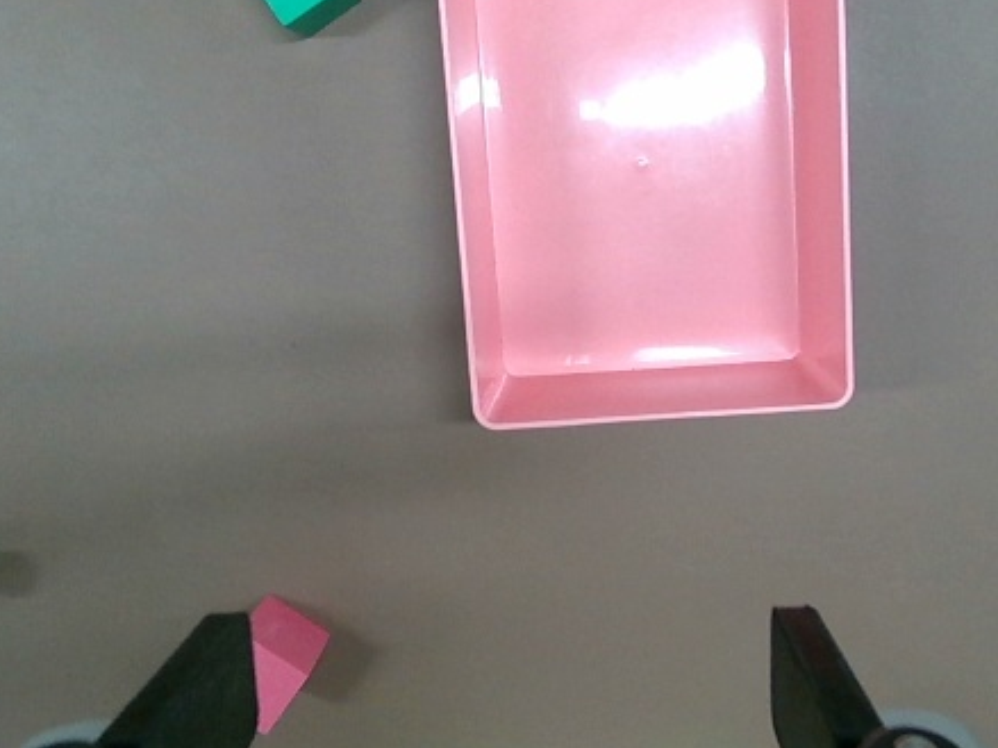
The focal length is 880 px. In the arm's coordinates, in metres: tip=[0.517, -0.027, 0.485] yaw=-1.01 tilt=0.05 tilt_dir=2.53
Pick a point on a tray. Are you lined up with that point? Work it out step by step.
Tray: pixel (642, 399)
Going straight down, the gripper lands at: (582, 292)
Offset right in the picture ≈ 0.041 m
Offset up in the picture ≈ -0.066 m
Picture right, in the arm's axes = (cos(yaw), sin(yaw)) = (cos(-1.01), sin(-1.01)) = (0.532, -0.847)
Picture up, in the arm's axes = (-sin(yaw), cos(yaw)) = (0.847, 0.532)
Move = offset right × picture right + offset up × picture up = 0.041 × (0.532, -0.847) + (-0.066) × (0.847, 0.532) = (-0.034, -0.070) m
Target = tip + move = (0.517, -0.027) + (-0.034, -0.070) = (0.483, -0.097) m
Distance to move = √((-0.034)² + (-0.070)²) = 0.078 m
Lined up (within 0.02 m)? 0.078 ≥ 0.02, so no
